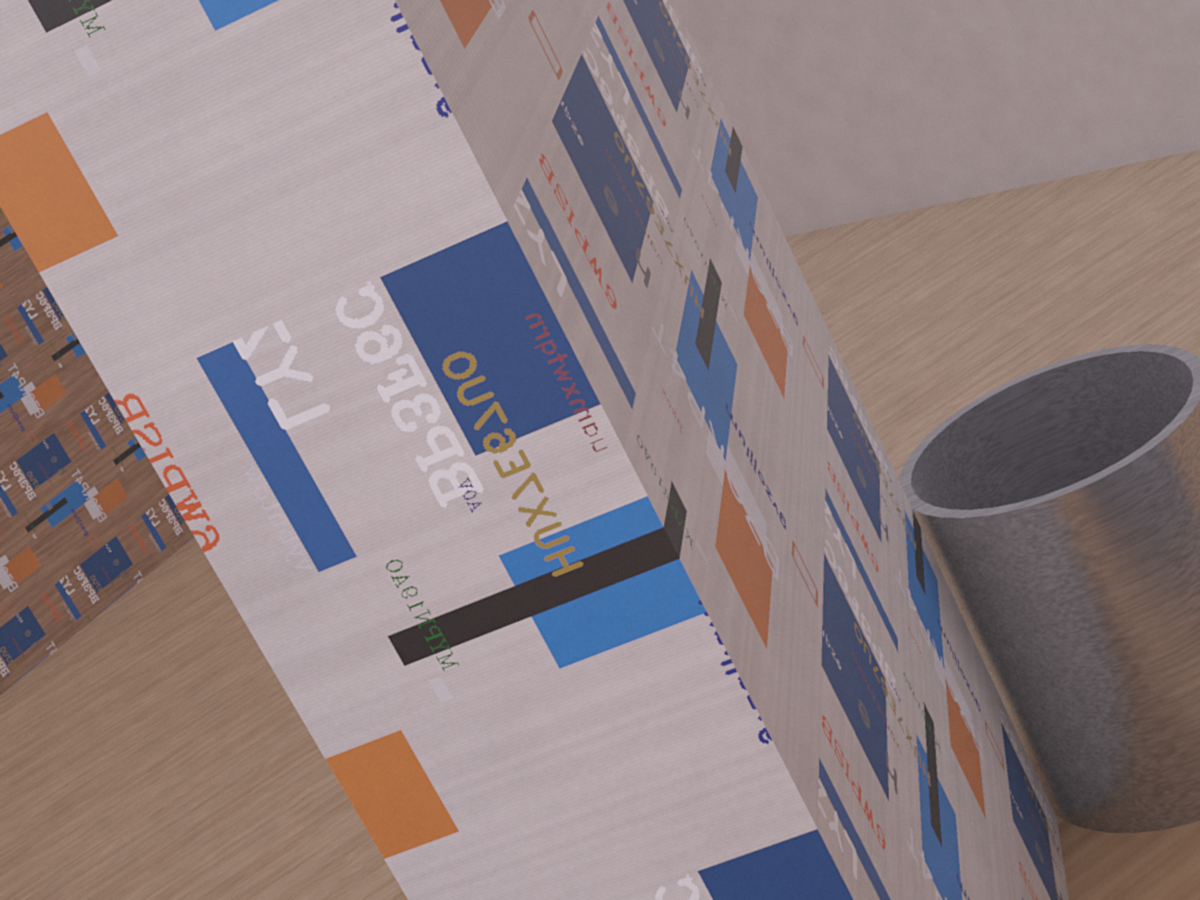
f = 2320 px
**Question:** What's the camera's distance to the surface at (446, 784)?
**Answer:** 1.0 ft

**Question:** Compute the depth of the surface at (392, 895) in camera coordinates.
**Answer:** 8.3 ft

**Question:** please estimate depth for the surface at (361, 836)
**Answer:** 8.8 ft

**Question:** Compare the depth of the surface at (59, 323) and the surface at (709, 821); which is closer to the camera?
**Answer:** the surface at (709, 821)

**Question:** Find how much deeper the surface at (963, 155) is than the surface at (139, 169) in this image.
**Answer:** 11.3 ft

